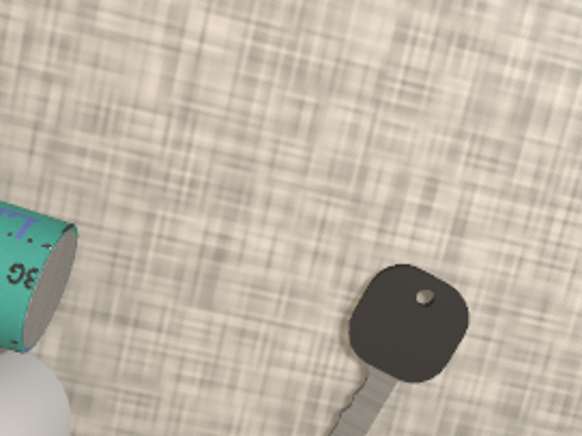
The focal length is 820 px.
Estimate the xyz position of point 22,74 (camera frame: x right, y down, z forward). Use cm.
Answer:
(-5.2, -2.8, 16.9)

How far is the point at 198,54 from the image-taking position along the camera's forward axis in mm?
167

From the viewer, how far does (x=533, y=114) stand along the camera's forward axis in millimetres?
165

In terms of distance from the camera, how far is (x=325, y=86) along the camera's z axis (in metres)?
0.167

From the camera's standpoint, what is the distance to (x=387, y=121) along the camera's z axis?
0.167 metres

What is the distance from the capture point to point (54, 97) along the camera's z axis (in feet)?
0.558

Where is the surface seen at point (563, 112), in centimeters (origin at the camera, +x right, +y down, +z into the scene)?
(5.7, -2.2, 16.5)

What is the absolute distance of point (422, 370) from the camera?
175 millimetres

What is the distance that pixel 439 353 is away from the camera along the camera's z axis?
0.174 meters

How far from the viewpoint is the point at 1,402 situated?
16.0 cm
